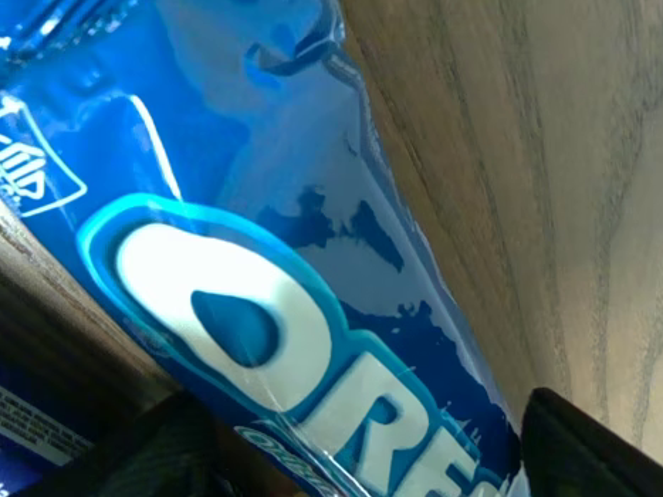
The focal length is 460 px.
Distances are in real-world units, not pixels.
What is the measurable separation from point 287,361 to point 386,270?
1.8 centimetres

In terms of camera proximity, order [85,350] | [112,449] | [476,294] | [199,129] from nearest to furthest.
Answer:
[199,129]
[112,449]
[85,350]
[476,294]

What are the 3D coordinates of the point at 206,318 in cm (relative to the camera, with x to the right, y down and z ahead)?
(-1.5, 0.8, 5.7)

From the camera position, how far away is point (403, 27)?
0.286 feet

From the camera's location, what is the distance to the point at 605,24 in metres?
0.100

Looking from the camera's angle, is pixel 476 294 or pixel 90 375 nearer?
pixel 90 375

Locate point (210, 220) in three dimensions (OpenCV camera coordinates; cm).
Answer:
(-1.3, -0.3, 5.1)

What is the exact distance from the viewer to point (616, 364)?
0.155m

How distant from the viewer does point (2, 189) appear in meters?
0.051

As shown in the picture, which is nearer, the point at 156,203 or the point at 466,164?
the point at 156,203

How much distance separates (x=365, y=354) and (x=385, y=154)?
4.8cm

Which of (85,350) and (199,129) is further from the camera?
(85,350)

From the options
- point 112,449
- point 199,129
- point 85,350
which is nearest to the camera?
point 199,129

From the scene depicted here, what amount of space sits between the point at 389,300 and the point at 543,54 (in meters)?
0.073

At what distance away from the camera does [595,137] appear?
0.112 m

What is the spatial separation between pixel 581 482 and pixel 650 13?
10.5 centimetres

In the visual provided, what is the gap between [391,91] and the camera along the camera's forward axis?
0.299 ft

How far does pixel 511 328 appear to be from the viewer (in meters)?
0.130

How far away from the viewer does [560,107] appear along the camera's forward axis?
10.6 cm

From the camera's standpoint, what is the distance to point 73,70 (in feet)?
0.148

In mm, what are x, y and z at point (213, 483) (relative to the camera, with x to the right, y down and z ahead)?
(-26, 52, 103)

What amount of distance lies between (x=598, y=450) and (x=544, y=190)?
6.8 centimetres

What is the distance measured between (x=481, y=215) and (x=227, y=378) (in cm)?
7.5
